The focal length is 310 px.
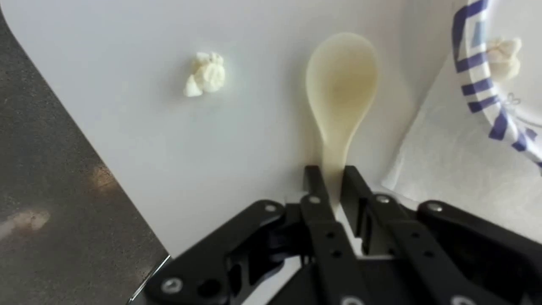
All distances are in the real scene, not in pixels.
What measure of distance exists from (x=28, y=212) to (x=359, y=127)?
121.7 cm

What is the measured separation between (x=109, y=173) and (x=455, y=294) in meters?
1.091

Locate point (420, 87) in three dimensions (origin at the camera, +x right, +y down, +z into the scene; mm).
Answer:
(80, -36, 170)

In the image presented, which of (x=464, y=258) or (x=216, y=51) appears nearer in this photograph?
(x=464, y=258)

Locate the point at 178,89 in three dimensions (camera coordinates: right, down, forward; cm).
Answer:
(-5.1, -3.5, 16.8)

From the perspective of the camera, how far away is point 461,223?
0.360 ft

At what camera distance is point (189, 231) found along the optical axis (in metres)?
0.179

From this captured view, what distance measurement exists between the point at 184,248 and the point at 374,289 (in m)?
0.127

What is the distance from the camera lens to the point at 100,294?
1081 mm

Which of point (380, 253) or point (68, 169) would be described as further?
point (68, 169)

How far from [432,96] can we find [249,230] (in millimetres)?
129

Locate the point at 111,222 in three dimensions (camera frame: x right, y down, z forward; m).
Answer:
(-0.541, 0.231, 1.037)

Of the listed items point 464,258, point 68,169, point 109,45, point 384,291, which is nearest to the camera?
point 384,291

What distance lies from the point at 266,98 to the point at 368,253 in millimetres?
93

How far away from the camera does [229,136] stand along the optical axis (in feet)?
0.565

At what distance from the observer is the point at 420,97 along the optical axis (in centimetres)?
17.0

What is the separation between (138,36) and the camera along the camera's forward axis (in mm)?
164

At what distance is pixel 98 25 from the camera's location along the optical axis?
0.164 meters

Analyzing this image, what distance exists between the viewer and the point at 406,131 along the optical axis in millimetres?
173

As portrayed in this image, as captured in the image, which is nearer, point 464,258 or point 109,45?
point 464,258

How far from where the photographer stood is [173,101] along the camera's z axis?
6.66 inches

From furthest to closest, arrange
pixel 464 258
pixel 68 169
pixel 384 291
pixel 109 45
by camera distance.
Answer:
1. pixel 68 169
2. pixel 109 45
3. pixel 464 258
4. pixel 384 291
